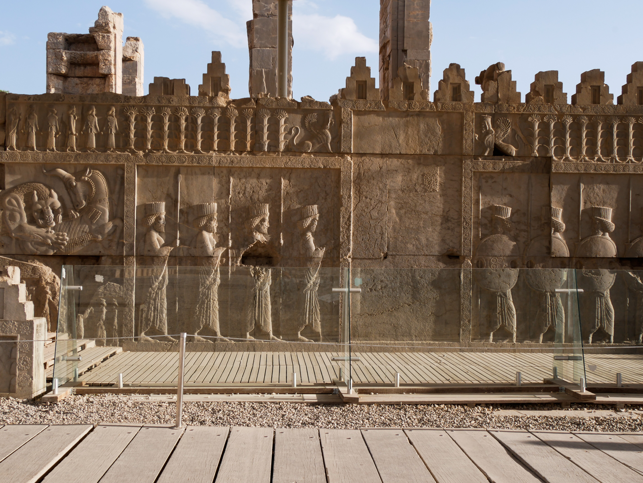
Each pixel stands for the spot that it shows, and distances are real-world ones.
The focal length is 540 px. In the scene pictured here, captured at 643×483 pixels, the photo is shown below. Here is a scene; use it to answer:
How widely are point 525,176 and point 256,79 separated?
474cm

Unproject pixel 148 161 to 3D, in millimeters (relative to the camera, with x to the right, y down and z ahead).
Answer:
(-2662, -1228, 8344)

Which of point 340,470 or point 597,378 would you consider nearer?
point 340,470

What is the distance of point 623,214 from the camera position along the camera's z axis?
8820 mm

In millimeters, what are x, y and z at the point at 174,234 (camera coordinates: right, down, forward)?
(-2283, -115, 8391)

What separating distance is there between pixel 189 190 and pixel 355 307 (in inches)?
150

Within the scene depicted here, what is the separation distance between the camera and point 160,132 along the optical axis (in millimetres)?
8422

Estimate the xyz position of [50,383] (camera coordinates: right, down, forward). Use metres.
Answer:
(-3.04, 1.60, 6.08)

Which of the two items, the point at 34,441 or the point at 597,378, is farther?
the point at 597,378

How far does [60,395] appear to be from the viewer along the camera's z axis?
5.32 m

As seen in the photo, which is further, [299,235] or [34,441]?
[299,235]

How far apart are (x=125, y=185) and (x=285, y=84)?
383 cm

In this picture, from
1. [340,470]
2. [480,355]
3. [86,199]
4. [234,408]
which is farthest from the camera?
[86,199]

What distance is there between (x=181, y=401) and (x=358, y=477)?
1.63 metres

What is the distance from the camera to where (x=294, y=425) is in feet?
15.7

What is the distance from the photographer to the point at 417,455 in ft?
9.85

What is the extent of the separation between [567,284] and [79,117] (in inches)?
287

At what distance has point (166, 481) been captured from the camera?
268 cm

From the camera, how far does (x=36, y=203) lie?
8273 millimetres

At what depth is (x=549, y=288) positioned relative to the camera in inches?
236

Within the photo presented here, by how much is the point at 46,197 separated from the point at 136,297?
364 cm

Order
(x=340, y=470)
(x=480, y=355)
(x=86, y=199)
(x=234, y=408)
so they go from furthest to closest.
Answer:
(x=86, y=199) > (x=480, y=355) > (x=234, y=408) > (x=340, y=470)

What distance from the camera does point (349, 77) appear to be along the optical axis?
8.71m
